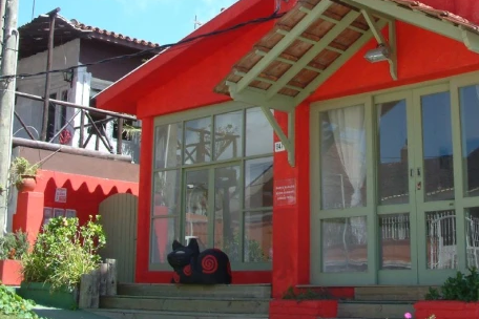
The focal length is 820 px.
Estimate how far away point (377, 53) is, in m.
9.836
